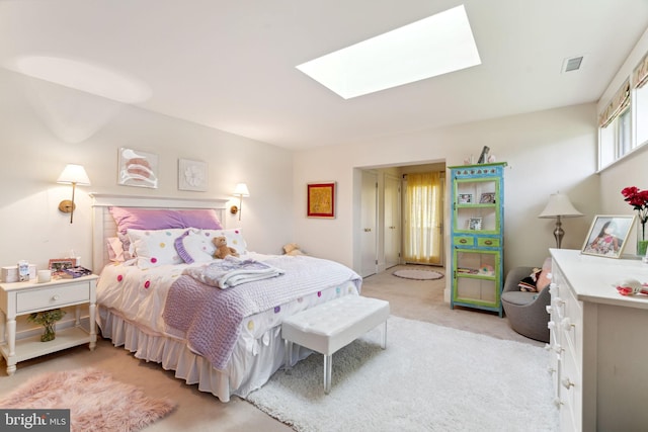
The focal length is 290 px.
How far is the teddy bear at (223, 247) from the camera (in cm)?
320.1
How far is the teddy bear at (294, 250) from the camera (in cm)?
532.4
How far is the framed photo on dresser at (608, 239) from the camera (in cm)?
181.0
